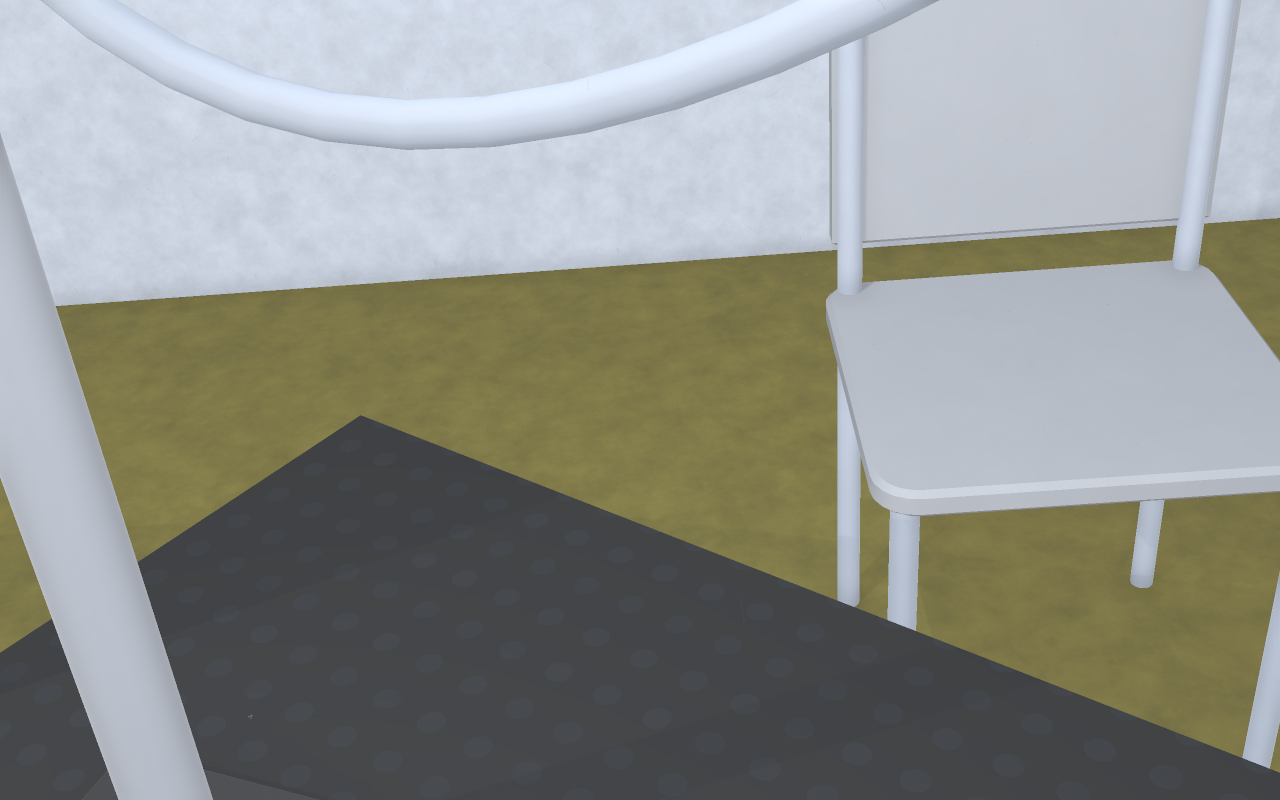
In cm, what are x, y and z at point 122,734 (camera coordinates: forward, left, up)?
(45.4, 15.8, -10.2)

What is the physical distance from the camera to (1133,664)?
1805mm

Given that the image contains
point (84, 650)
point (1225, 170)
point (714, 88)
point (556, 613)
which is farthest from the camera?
point (1225, 170)

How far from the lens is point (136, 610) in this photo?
439mm

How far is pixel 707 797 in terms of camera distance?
542mm

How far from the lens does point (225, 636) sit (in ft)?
2.09

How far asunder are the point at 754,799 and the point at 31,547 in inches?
10.45

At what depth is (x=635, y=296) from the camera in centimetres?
269.3

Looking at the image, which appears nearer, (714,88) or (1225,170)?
(714,88)

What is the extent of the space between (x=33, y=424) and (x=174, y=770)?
13.3cm

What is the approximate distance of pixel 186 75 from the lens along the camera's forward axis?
321 millimetres

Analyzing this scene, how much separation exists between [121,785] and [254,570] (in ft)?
0.70

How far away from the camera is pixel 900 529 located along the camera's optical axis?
54.71 inches

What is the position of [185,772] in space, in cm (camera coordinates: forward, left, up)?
(47.3, 14.4, -11.8)

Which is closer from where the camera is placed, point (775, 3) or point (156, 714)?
point (156, 714)

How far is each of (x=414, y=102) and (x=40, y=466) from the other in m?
0.17

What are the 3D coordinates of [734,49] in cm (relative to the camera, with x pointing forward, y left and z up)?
(27.3, -1.7, 6.4)

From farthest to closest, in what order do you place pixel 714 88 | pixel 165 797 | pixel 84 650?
pixel 165 797
pixel 84 650
pixel 714 88

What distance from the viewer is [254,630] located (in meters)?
0.64

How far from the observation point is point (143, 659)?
44.6 cm

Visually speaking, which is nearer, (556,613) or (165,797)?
(165,797)

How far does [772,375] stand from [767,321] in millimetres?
180

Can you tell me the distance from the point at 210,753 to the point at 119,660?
152mm
